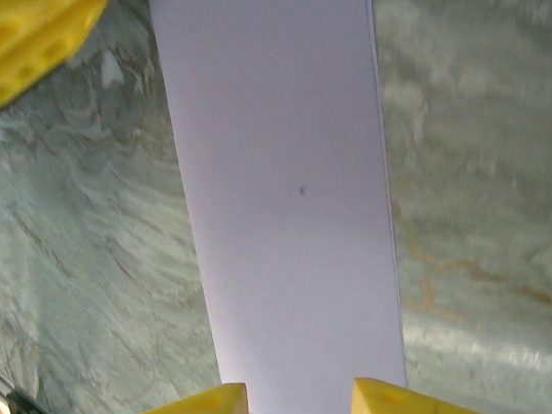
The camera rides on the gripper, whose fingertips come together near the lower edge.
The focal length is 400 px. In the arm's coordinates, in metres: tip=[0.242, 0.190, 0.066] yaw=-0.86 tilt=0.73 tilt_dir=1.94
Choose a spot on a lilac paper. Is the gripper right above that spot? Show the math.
Lilac paper: pixel (272, 88)
Spot straight below the gripper: (402, 326)
Offset right in the image ~ -0.051 m
Offset up in the image ~ 0.080 m
Image right, in the arm's axes = (cos(yaw), sin(yaw)) = (cos(-0.86), sin(-0.86)) = (0.652, -0.758)
Image up, in the arm's axes = (-sin(yaw), cos(yaw)) = (0.758, 0.652)
Move = offset right * image right + offset up * image up = -0.051 * (0.652, -0.758) + 0.080 * (0.758, 0.652) = (0.027, 0.091) m
New position = tip + move = (0.242, 0.190) + (0.027, 0.091) = (0.269, 0.281) m
Length of the move = sqrt(0.027**2 + 0.091**2) = 0.095 m
Lined up (within 0.02 m)? 0.095 >= 0.02, so no
